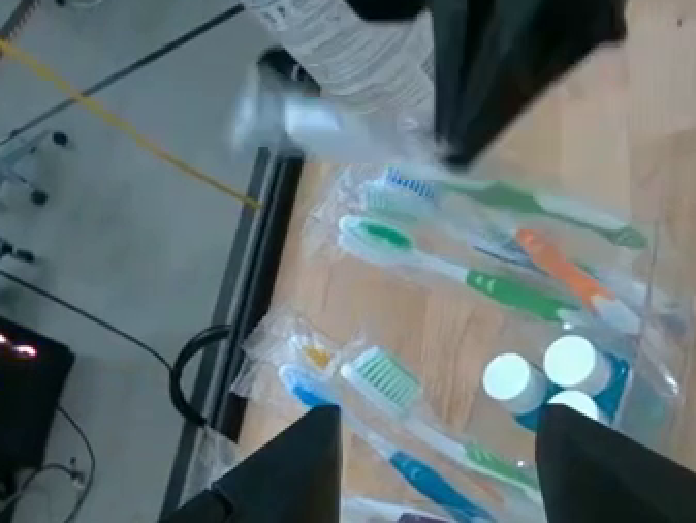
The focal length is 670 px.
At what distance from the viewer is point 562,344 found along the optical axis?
0.278m

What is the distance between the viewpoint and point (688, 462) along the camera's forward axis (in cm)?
31.3

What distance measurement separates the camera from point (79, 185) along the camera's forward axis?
3228 millimetres

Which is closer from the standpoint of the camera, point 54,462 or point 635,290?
point 635,290

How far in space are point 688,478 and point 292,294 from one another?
492mm

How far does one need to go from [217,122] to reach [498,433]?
246.0cm

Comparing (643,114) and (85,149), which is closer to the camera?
(643,114)

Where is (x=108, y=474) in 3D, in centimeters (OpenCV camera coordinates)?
(-73.1, 65.1, 202.4)

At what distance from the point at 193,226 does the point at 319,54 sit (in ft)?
6.572

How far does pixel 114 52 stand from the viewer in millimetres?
3801

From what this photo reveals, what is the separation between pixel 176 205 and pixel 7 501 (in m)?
1.199

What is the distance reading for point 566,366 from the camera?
27.2 centimetres

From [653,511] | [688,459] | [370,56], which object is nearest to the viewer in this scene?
[653,511]

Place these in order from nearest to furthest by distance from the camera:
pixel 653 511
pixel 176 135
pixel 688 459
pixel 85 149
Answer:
pixel 653 511 < pixel 688 459 < pixel 176 135 < pixel 85 149

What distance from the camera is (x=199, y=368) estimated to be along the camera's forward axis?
168.1 cm

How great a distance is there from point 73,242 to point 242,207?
3.613ft

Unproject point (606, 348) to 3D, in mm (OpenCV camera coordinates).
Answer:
(111, 37, 282)

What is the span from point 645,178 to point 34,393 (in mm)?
2377

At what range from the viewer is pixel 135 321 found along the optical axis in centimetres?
235.9

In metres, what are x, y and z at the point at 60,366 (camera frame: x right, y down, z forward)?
(-1.038, 0.384, 2.432)

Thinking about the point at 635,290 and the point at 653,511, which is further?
the point at 635,290

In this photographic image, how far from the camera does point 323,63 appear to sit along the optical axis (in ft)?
1.618

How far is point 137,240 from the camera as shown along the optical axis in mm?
2624
